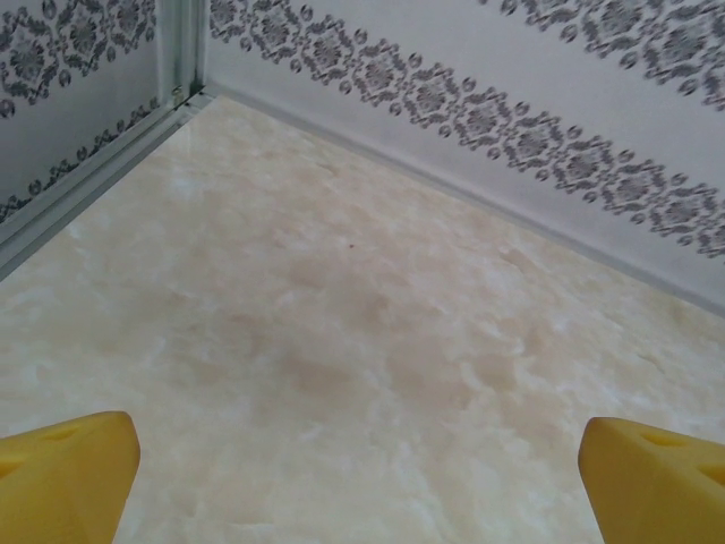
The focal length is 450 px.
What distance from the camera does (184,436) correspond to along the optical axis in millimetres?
266

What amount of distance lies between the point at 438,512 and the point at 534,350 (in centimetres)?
17.1

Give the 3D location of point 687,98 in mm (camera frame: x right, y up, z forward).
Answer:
(307, 164, 408)

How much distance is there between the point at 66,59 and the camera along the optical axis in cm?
36.8

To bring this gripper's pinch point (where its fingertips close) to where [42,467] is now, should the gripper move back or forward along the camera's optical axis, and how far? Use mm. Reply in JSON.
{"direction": "back", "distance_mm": 25}

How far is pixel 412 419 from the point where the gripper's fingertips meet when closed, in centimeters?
23.5

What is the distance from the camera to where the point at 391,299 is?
37.9 cm

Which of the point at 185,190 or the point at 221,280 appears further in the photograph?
the point at 185,190

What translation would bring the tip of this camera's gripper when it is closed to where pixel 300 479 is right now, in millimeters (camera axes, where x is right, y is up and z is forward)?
(-34, -90, 176)

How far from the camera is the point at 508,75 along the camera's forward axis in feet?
1.435

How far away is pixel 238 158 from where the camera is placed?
0.436m

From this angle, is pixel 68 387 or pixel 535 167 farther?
pixel 535 167

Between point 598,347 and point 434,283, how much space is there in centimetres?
16.7

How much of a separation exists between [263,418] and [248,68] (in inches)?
15.79

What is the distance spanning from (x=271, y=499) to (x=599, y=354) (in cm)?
31.8

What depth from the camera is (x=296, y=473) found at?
27.1 centimetres

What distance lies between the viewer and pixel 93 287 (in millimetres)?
309

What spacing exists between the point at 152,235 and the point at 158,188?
5.4 cm

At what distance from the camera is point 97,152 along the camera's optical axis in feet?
1.478

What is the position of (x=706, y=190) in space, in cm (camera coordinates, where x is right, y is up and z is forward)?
(36.5, 8.8, 45.7)

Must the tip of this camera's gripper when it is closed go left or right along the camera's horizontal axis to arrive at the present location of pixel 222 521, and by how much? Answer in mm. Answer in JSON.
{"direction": "left", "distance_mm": 74}

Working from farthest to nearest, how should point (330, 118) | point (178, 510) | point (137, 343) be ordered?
point (330, 118) → point (137, 343) → point (178, 510)

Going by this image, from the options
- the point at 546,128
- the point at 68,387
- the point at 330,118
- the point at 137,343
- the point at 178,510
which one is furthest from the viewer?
the point at 330,118

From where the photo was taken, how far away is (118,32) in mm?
411

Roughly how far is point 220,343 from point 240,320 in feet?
0.079

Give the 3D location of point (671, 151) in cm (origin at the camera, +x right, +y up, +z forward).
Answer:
(31.7, 12.5, 44.2)

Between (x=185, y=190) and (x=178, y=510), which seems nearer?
(x=178, y=510)
